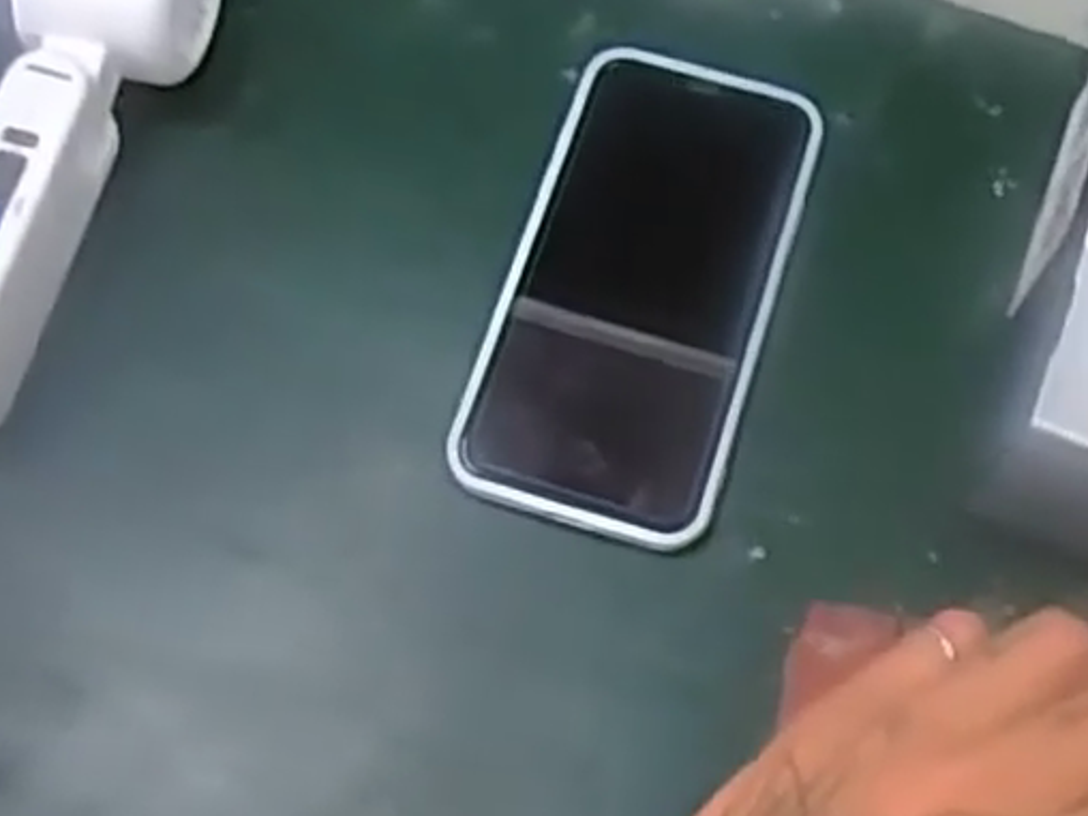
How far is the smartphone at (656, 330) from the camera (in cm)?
43.8
